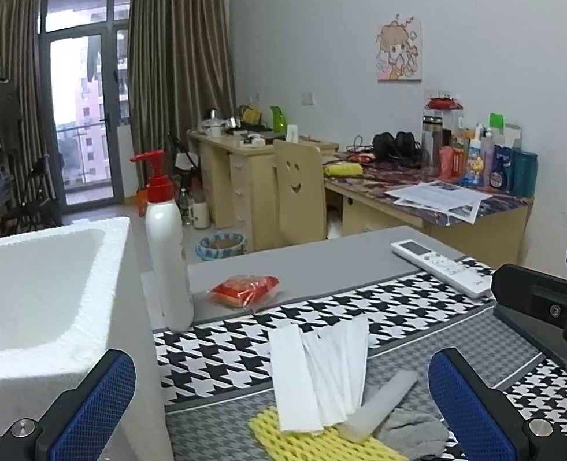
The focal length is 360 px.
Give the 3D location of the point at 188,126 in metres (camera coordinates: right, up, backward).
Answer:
(-1.006, 1.110, -3.603)

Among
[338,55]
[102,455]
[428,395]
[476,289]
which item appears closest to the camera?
[102,455]

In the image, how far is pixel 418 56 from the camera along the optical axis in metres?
1.330

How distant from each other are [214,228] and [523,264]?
7.374 feet

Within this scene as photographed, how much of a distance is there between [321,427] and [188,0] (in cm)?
406.0

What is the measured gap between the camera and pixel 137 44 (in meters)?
3.102

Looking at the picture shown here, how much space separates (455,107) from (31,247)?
137.4cm

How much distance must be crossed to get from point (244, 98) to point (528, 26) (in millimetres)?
2913

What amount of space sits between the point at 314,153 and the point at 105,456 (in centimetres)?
107.4

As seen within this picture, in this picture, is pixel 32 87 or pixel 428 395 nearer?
pixel 428 395

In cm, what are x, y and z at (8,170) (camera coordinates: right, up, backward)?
(-277.2, 65.0, -278.7)

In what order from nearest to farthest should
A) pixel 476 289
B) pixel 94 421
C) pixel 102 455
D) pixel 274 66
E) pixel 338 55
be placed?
pixel 94 421
pixel 102 455
pixel 476 289
pixel 338 55
pixel 274 66

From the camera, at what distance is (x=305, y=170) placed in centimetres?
118.9

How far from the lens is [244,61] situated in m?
3.246

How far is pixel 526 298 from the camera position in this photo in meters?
0.122

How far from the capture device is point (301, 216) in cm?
130.8

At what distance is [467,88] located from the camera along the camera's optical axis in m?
1.149

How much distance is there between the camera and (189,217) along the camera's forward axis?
294.5cm

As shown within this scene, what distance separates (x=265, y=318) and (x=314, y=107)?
204.4cm

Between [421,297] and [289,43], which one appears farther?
[289,43]

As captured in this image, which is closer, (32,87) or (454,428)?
(454,428)

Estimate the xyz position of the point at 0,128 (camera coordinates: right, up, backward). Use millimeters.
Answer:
(-2600, 982, -2427)

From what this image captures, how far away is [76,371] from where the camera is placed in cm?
10.2
